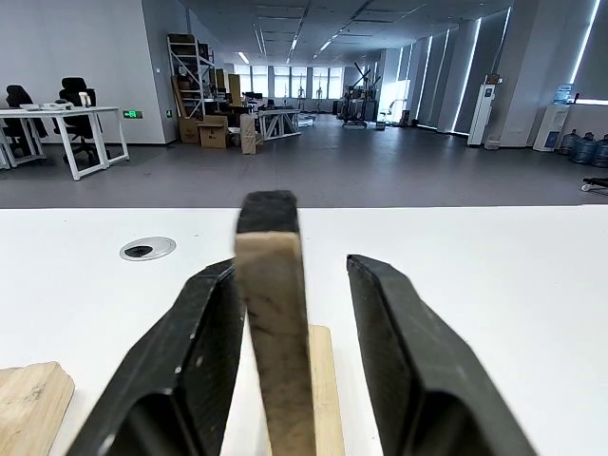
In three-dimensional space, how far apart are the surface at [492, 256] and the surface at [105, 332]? about 15.3 in
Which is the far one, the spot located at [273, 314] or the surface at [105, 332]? the surface at [105, 332]
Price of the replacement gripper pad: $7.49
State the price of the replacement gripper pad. $7.49
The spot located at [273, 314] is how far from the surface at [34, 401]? about 6.5 in
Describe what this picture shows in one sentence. A black two-fingered gripper is over a white table with an upright, black-topped wooden bar between its fingers, and a large open office space with desks, chairs and boxes is in the background.
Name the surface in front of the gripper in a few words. A white tabletop
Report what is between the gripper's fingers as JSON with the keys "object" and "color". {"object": "upright wooden bar", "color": "light brown with a black top"}
